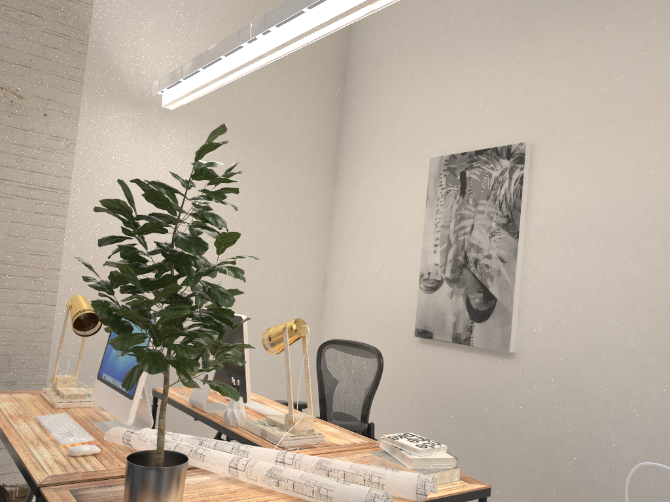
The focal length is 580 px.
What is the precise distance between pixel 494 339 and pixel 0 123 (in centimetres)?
304

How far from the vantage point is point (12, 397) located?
2724 mm

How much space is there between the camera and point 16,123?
3.31 metres

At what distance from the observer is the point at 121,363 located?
2352 mm

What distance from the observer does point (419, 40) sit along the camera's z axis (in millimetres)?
4118

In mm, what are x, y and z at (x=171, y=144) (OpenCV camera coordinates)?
(-1094, -770, 3873)

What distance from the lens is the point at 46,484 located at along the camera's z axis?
169cm

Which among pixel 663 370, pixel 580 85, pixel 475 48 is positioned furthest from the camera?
pixel 475 48

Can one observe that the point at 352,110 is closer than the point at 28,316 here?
No

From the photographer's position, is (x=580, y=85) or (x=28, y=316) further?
(x=28, y=316)

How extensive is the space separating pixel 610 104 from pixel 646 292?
3.19ft

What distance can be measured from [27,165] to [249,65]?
156cm

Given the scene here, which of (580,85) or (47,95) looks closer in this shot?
(580,85)

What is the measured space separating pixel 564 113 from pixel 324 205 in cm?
205

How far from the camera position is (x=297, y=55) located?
4.48 meters

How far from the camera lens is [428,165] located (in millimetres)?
3914

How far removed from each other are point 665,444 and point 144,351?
2.32m

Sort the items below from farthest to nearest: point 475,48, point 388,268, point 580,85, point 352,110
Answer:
1. point 352,110
2. point 388,268
3. point 475,48
4. point 580,85

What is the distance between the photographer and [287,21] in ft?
7.85

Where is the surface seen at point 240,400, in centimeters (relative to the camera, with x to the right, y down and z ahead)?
(-42, 63, 258)

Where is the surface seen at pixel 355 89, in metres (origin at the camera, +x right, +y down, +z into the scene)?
(0.16, -1.37, 4.64)

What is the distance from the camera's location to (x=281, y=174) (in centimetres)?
441

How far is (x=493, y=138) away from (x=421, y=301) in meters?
1.11
